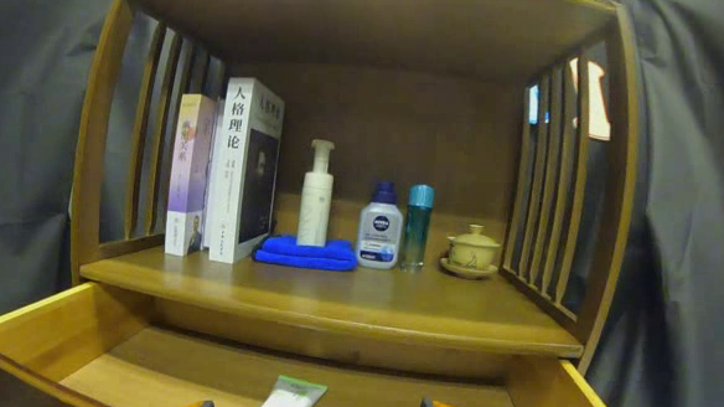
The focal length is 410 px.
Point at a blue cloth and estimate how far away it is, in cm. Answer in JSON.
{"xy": [331, 258], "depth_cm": 53.8}
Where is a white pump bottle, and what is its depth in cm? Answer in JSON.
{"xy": [320, 184], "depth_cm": 58.2}
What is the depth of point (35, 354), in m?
0.31
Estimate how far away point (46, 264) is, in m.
0.80
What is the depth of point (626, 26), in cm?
25.8
